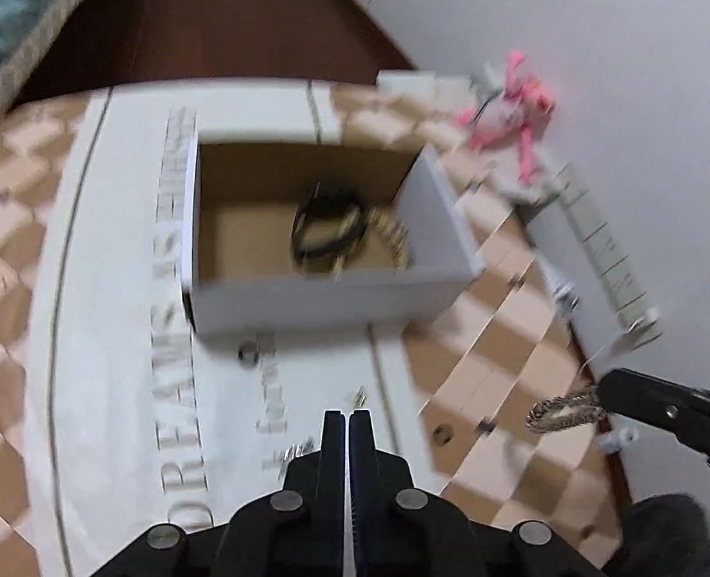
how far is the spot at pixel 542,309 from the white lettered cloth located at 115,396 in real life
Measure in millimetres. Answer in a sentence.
The distance from the white lettered cloth located at 115,396 to the spot at pixel 542,309 is 359 millimeters.
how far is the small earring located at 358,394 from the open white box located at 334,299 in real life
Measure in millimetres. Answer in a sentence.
The distance from the open white box located at 334,299 to the small earring located at 358,394 is 70 millimeters.
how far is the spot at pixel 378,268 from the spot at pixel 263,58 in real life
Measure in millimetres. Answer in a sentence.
The distance from the spot at pixel 263,58 to the spot at pixel 378,268 is 1246 millimeters.
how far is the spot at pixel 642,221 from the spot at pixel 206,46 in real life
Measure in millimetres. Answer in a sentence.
The distance from the spot at pixel 206,46 to the spot at pixel 642,221 is 1438 millimeters.
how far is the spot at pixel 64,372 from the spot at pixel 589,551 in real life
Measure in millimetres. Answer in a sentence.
The distance from the spot at pixel 589,551 to the spot at pixel 64,372 is 429 millimeters.
